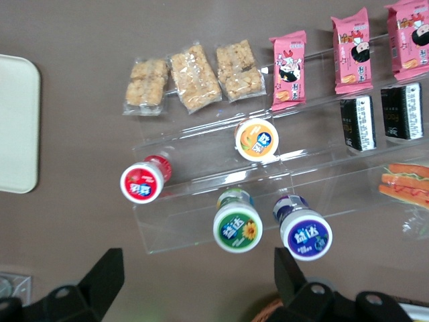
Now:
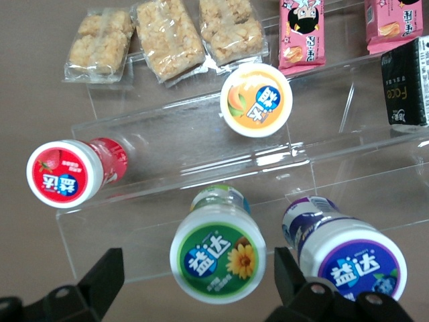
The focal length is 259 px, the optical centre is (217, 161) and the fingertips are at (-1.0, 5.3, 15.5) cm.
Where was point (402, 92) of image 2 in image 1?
[349, 128]
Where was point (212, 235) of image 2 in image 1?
[235, 218]
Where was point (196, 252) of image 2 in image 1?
[227, 226]
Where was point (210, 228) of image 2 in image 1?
[233, 215]
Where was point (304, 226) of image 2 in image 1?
[283, 213]
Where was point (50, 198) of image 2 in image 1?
[134, 198]
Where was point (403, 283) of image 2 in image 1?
[330, 241]
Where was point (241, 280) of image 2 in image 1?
[249, 240]
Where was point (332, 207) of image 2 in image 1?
[301, 202]
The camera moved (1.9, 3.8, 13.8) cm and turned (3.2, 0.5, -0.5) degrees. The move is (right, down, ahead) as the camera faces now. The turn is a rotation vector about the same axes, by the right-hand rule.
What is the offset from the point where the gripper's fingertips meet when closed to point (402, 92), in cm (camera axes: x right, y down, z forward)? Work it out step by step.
Same point in image 1: (349, 128)
Lens distortion: small
Corrected for the turn = (349, 128) rotated by (-3.2, -0.5, 0.5) degrees = (346, 144)
Shift in x = 346 − 402 = -56 px
Pixels from centre = 346 − 217 = 129 px
Depth = (focal length × move right − pixels from centre × move ahead) ÷ shift = (259 × 1.9 − 129 × 13.8) ÷ (-56) = (492.1 − 1780.2) ÷ (-56) = -1288.1 ÷ (-56) = 23.0 cm
Right of the camera ≈ 16.6 cm
Down from the camera ≈ -6.2 cm
Offset = (right, down, depth) − fingertips = (16.6, -6.2, 23.0) − (-1.0, 5.3, 15.5) = (17.6, -11.5, 7.5) cm
Would closing now pinch that exact spot? no
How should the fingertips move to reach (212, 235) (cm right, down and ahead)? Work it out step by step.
Same point in image 1: (235, 218)
Lens distortion: small
Corrected for the turn = (235, 218) rotated by (-3.2, -0.5, 0.5) degrees = (232, 233)
Shift in x = 232 − 212 = 20 px
Pixels from centre = 232 − 217 = 15 px
Depth = (focal length × move right − pixels from centre × move ahead) ÷ shift = (259 × 1.9 − 15 × 13.8) ÷ 20 = (492.1 − 207) ÷ 20 = 285.1 ÷ 20 = 14.3 cm
Right of the camera = (x − centre x) × depth ÷ focal length = (212 − 217) × 14.3 ÷ 259 = -0.3 cm
Down from the camera = (y − centre y) × depth ÷ focal length = (235 − 161) × 14.3 ÷ 259 = 4.1 cm
Offset = (right, down, depth) − fingertips = (-0.3, 4.1, 14.3) − (-1.0, 5.3, 15.5) = (0.7, -1.2, -1.2) cm
Would closing now pinch that exact spot? maybe
